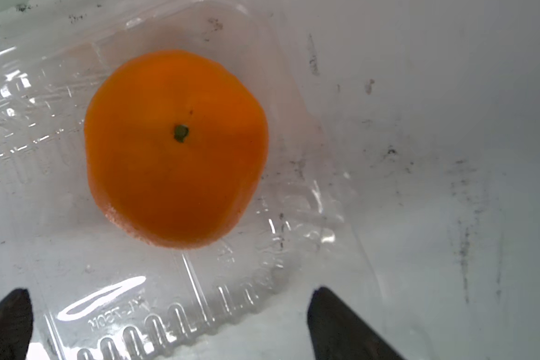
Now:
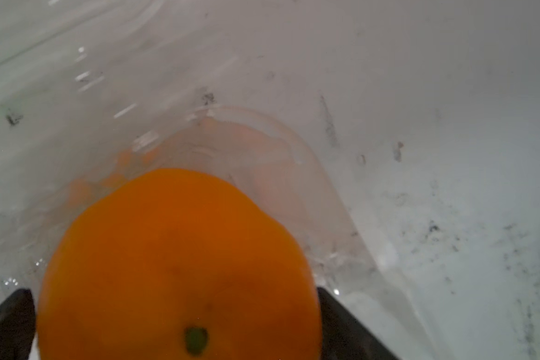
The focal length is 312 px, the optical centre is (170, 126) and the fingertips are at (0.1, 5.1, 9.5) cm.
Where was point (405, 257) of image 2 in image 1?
[363, 170]
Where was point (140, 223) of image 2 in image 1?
[156, 62]
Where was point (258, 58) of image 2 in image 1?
out of view
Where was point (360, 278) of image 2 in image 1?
[321, 178]
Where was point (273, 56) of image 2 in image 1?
out of view
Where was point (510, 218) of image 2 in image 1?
[460, 155]
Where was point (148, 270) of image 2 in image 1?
[157, 88]
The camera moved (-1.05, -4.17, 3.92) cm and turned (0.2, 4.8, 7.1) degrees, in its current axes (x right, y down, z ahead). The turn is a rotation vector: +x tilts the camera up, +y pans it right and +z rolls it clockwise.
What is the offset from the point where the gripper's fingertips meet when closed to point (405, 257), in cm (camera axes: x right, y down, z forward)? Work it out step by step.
Match in image 1: (363, 170)
Lens distortion: small
With the camera's turn undone = (363, 170) rotated by (-0.2, -4.8, -7.1) degrees = (332, 148)
Disparity in y = 148 - 257 = -109 px
Pixels from centre = 148 - 126 = 22 px
Depth = (focal length * move down - pixels from centre * move ahead) / disparity = (312 * (-4.17) - 22 * 3.92) / (-109) = (-1301.04 - 86.24) / (-109) = -1387.28 / (-109) = 12.7 cm
Right of the camera ~ 9.6 cm
Down from the camera ~ 5.0 cm
Offset = (right, down, depth) - fingertips = (9.6, 5.0, 12.7) - (0.1, 5.1, 9.5) = (9.5, -0.1, 3.2) cm
Is that point where the fingertips would close? no
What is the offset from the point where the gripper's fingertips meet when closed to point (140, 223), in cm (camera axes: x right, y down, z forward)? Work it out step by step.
Match in image 1: (156, 62)
Lens distortion: small, but non-square pixels can throw off triangulation
Depth ~ 7.5 cm
Right of the camera = (x - centre x) * depth / focal length = (140 - 170) * 7.5 / 312 = -0.7 cm
Down from the camera = (y - centre y) * depth / focal length = (223 - 126) * 7.5 / 312 = 2.3 cm
Offset = (right, down, depth) - fingertips = (-0.7, 2.3, 7.5) - (0.1, 5.1, 9.5) = (-0.8, -2.8, -2.0) cm
Is that point where the fingertips would close? no
